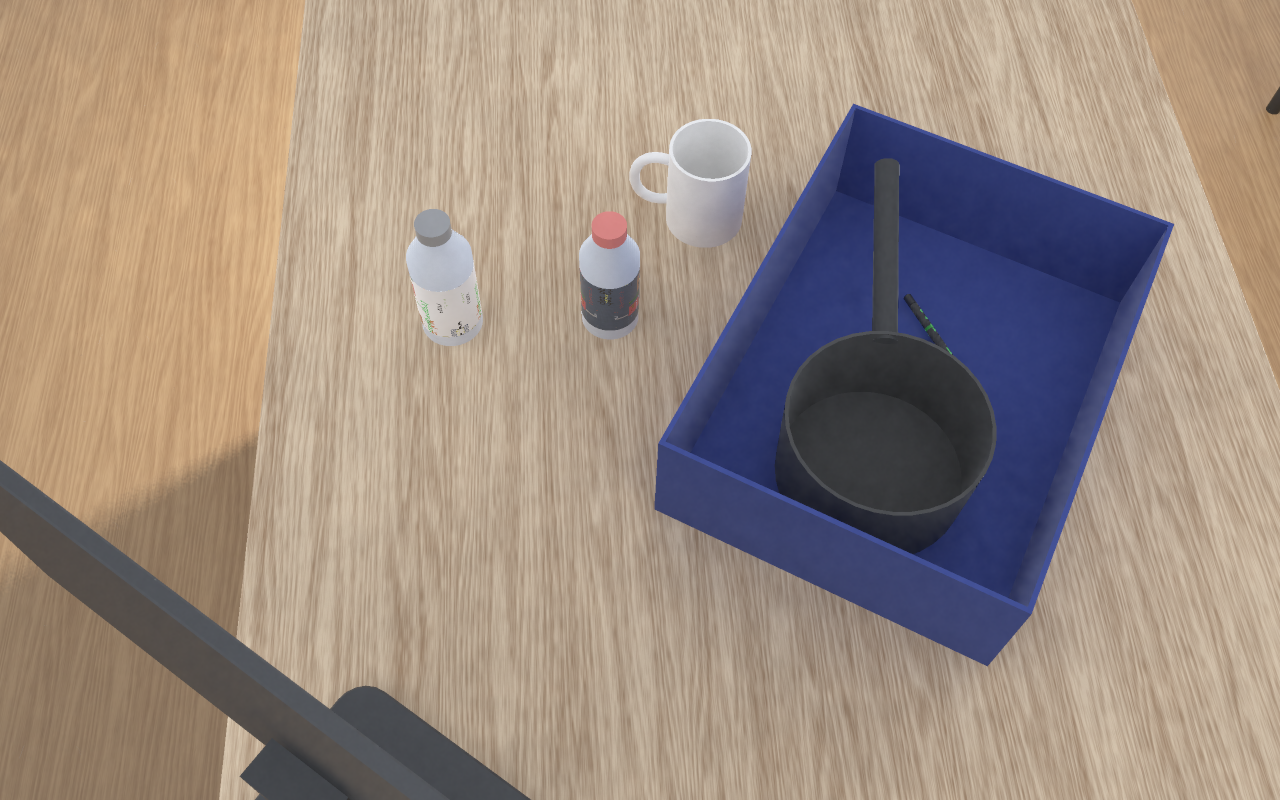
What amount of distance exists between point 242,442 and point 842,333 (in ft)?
4.354

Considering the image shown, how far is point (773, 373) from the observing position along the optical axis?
1106 millimetres

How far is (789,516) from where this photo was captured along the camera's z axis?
0.929 m

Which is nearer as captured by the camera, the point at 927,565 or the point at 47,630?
the point at 927,565

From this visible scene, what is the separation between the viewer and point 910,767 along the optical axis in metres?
0.933

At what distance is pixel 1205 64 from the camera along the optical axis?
2.608m

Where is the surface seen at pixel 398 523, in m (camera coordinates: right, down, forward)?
(-0.205, 0.105, 1.029)

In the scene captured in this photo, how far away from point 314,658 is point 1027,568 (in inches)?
22.56

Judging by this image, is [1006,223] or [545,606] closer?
[545,606]

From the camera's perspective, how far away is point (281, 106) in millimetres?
2507

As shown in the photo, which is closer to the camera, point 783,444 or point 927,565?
point 927,565

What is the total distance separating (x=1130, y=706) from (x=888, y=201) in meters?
0.460

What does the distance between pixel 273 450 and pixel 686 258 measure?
423mm

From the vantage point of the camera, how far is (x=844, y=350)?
1.028 m

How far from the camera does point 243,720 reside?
734 millimetres

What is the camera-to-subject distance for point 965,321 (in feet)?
3.734

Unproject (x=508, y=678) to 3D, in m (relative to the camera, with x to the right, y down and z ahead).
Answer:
(-0.104, 0.221, 0.963)
